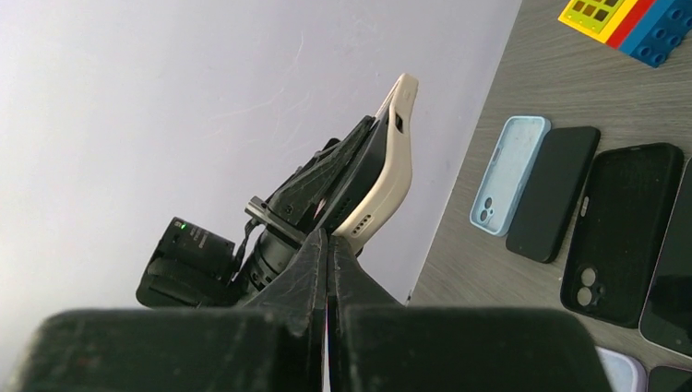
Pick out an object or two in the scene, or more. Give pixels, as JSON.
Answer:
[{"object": "beige rubbery phone case", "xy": [390, 175]}]

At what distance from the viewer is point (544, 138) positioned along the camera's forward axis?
0.461m

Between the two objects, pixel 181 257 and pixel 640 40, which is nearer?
pixel 181 257

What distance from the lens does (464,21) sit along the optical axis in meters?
0.682

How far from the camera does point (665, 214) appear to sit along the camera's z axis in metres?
0.309

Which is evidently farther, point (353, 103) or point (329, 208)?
point (353, 103)

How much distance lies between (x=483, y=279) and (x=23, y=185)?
682 millimetres

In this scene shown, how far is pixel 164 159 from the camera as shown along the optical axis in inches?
24.67

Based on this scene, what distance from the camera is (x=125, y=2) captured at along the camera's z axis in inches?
22.61

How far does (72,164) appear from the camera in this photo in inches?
23.65

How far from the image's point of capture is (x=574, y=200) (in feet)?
1.305

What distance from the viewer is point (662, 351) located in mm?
285

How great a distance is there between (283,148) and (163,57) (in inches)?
8.96

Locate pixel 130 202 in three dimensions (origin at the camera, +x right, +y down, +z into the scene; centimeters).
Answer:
(-34.6, 1.0, 62.8)

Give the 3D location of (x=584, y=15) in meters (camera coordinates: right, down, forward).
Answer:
(0.249, -0.189, 0.421)

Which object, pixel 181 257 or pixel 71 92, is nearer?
pixel 181 257

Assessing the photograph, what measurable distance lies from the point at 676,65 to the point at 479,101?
36.3cm

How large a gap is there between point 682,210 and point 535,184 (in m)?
0.161
